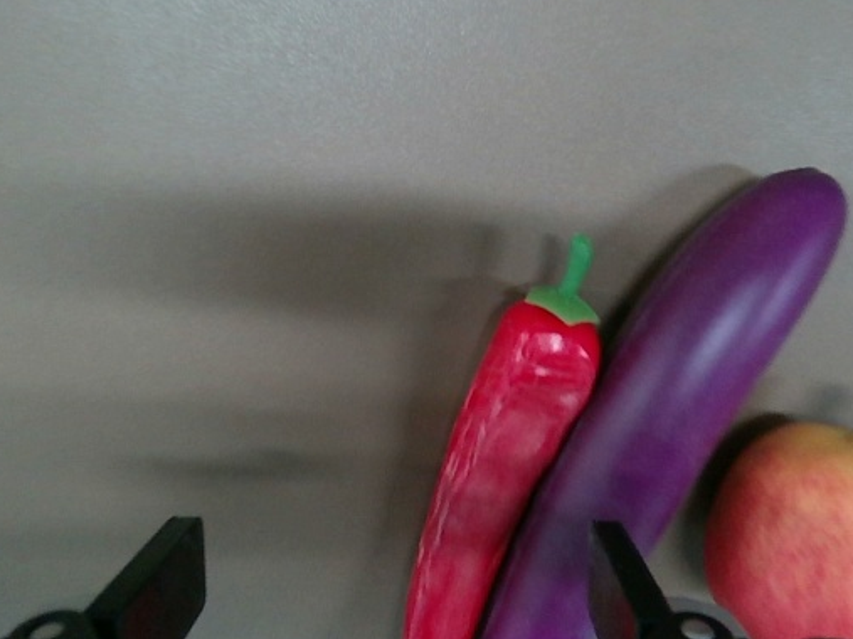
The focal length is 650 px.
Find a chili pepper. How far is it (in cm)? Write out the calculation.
Position in the image: (532, 382)
Opposite edges: (449, 440), (537, 479)
Size in pixels = sqrt((537 - 449)**2 + (479 - 440)**2) = 96 px
Actual size ~ 2.8 cm
Depth = focal length * actual size / size in pixels = 650 * 2.8 / 96 = 19.0 cm
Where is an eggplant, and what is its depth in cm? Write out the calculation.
Position in the image: (705, 330)
Opposite edges: (593, 393), (706, 461)
Size in pixels = sqrt((706 - 593)**2 + (461 - 393)**2) = 132 px
Actual size ~ 3.7 cm
Depth = focal length * actual size / size in pixels = 650 * 3.7 / 132 = 18.2 cm
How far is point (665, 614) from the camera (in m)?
0.112
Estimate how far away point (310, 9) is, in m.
0.167
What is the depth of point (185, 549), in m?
0.140
